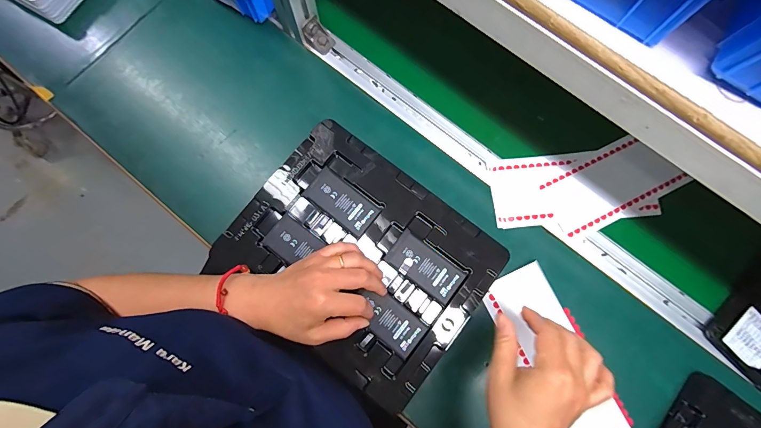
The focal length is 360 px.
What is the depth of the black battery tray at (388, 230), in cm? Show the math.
Endpoints: (258, 189), (456, 337)
Real size ≈ 28.3 cm
Apparent size = √((456 − 258)² + (337 − 189)²) = 247 px
Depth = focal length × real size ÷ apparent size = 360 × 28.3 ÷ 247 = 41.2 cm
